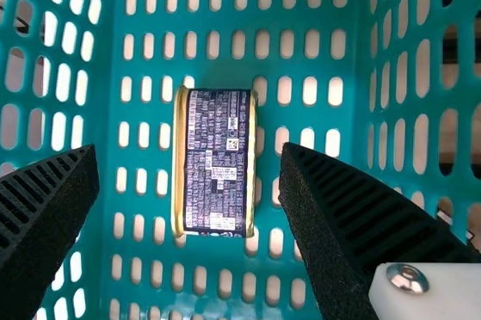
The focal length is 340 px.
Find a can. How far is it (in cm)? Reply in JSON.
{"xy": [218, 163], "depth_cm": 20.2}
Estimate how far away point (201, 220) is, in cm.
20.6
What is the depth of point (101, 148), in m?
0.27
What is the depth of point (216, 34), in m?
0.26
